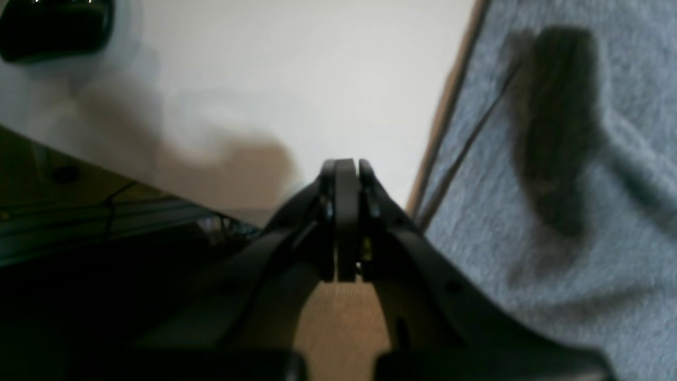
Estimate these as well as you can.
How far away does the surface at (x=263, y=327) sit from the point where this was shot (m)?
0.065 m

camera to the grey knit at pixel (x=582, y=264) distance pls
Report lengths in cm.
14.1 cm

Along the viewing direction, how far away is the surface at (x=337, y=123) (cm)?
16.2 cm

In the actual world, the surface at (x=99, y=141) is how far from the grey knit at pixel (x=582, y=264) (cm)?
30.0 cm

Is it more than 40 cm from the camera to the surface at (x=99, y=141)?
No

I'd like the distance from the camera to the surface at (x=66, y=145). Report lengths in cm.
20.1 cm

